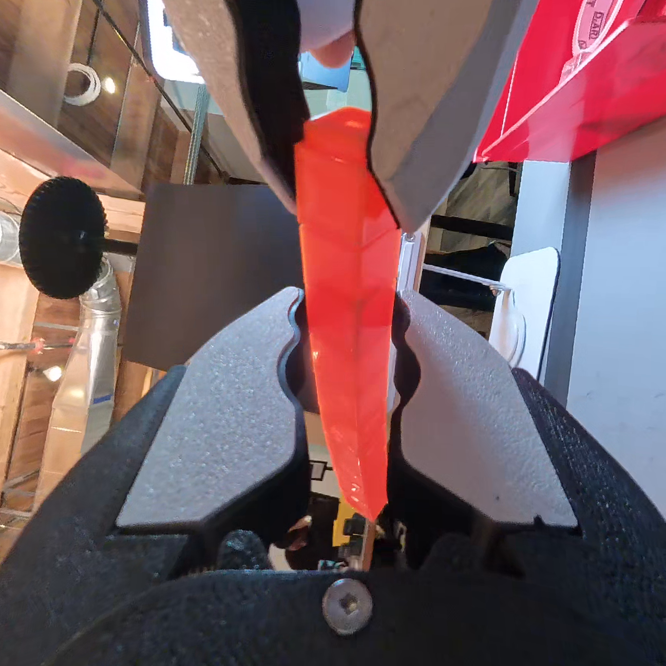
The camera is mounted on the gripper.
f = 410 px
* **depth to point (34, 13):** 286.5 centimeters
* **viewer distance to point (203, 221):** 61.4 centimeters
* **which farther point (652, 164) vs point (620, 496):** Point (652, 164)
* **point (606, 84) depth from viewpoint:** 25.3 centimeters
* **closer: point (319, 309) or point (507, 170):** Point (319, 309)
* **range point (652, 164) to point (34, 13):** 399.4 centimeters
